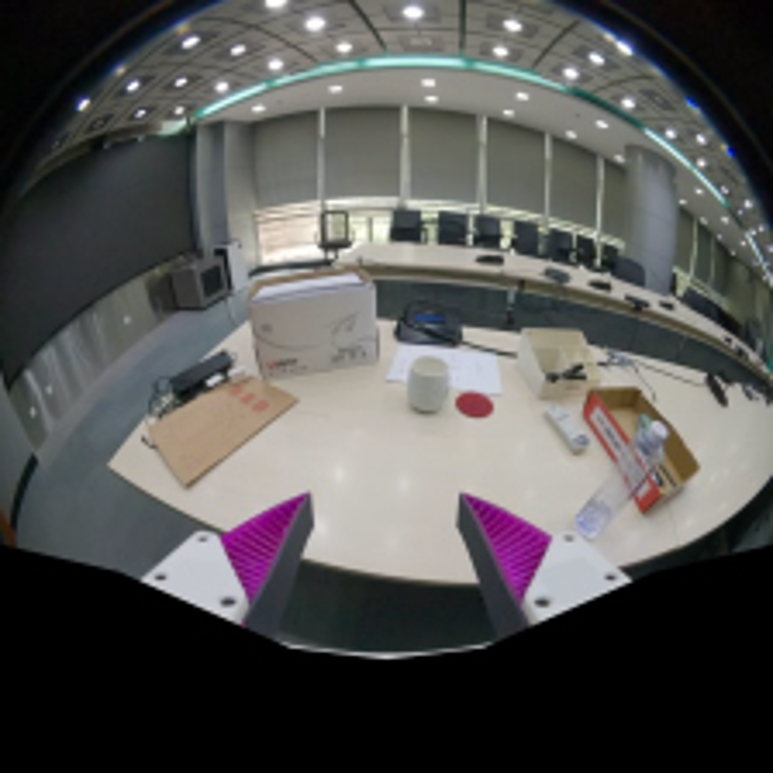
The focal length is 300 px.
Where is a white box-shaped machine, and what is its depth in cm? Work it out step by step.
Position in the image: (312, 329)
Edges: (254, 330), (374, 313)
Size in pixels = √((374 - 254)² + (330 - 313)²) = 121 px
Actual size ≈ 29.7 cm
Depth = focal length × actual size / size in pixels = 300 × 29.7 / 121 = 73.6 cm
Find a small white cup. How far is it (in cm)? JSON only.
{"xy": [429, 384], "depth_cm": 61.1}
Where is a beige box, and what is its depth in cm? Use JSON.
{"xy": [553, 357], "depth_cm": 74.9}
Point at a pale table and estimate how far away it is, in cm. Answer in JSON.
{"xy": [364, 467], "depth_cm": 53.6}
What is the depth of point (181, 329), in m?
3.099
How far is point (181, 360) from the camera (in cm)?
250.5
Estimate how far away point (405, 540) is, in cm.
41.7
